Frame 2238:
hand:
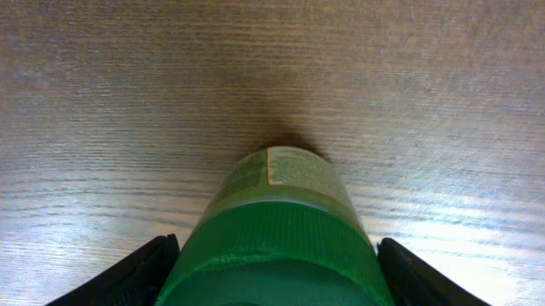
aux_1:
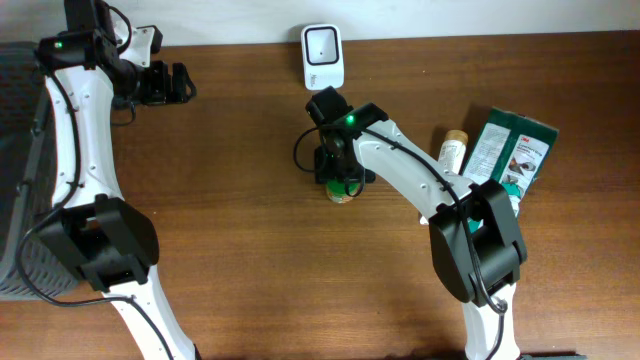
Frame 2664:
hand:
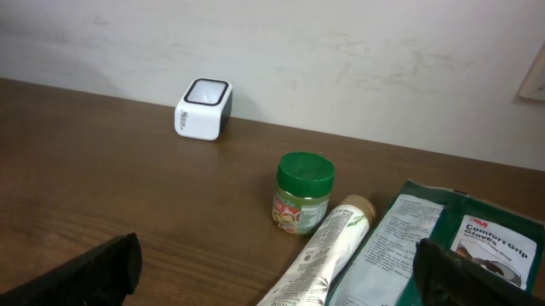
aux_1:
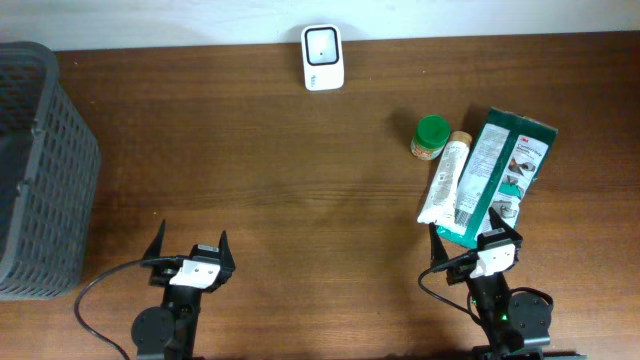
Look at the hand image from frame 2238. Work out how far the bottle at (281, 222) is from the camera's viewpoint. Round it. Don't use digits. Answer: eight centimetres
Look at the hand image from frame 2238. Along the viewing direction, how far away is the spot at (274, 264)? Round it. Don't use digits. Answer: six centimetres
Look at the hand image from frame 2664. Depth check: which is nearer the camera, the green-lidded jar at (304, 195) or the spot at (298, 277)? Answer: the spot at (298, 277)
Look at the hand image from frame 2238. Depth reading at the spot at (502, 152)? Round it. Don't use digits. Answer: thirteen centimetres
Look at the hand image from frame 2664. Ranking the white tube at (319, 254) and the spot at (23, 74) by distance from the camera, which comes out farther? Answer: the spot at (23, 74)
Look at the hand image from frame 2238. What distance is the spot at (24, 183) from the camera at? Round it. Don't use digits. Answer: sixteen centimetres
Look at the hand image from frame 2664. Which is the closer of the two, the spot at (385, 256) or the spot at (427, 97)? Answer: the spot at (385, 256)
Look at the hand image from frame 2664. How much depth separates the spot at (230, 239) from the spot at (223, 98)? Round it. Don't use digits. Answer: twenty-two centimetres
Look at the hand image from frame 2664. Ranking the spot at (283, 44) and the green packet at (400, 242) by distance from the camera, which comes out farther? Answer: the spot at (283, 44)
